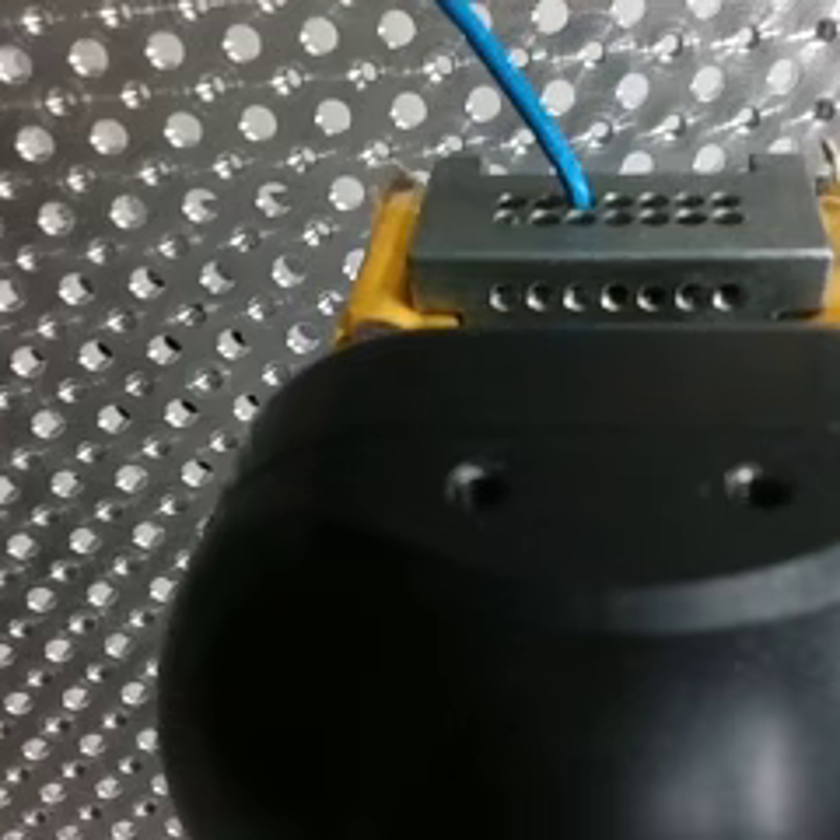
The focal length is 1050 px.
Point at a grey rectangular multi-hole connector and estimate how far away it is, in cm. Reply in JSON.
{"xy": [698, 246], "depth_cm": 12.1}
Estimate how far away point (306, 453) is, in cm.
7.9
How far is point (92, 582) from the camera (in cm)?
34.0
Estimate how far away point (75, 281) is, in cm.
30.1
